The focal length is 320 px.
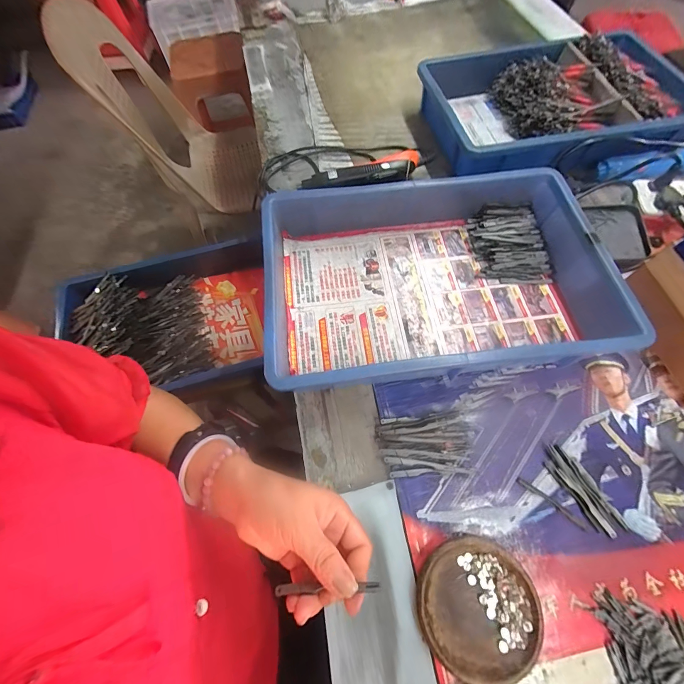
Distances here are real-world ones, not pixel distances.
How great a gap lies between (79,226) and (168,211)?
40.9 cm

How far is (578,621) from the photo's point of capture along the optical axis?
310mm

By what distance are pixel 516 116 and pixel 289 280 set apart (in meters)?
0.55

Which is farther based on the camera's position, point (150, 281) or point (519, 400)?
point (150, 281)

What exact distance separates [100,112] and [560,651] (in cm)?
234.8

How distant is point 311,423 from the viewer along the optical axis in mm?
392

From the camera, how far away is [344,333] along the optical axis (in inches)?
17.39

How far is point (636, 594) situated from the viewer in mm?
320

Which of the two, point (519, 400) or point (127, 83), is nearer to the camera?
point (519, 400)

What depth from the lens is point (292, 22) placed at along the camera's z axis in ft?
2.82

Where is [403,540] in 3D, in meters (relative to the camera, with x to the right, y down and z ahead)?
(0.065, 0.209, 0.335)

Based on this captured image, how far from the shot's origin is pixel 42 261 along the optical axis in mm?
1464

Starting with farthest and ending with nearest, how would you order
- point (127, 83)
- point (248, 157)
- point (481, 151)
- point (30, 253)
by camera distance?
point (127, 83) → point (30, 253) → point (248, 157) → point (481, 151)

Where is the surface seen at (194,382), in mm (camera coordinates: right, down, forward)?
(-247, 68, 534)

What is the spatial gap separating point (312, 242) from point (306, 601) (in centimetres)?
44.6

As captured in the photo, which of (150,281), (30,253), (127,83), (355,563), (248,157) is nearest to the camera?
(355,563)

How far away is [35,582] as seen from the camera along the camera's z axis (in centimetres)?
15.8

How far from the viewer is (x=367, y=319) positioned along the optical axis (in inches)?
17.69

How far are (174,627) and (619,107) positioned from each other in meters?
0.90

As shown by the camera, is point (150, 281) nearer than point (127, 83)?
Yes

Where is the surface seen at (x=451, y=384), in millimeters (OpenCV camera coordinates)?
(143, 56, 415)

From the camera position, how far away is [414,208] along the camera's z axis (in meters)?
0.50

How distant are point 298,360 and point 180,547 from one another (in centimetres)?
23.5
